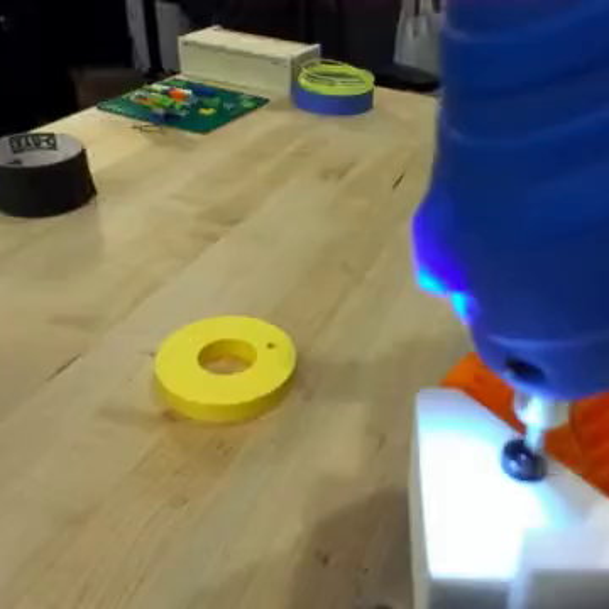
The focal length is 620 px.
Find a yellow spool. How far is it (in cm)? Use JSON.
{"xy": [217, 398], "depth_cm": 37.0}
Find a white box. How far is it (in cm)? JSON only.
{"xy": [254, 61], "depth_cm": 90.4}
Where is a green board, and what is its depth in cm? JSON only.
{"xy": [225, 104], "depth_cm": 84.5}
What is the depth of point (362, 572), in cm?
30.4
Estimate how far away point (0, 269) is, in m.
0.485
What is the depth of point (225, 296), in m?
0.484
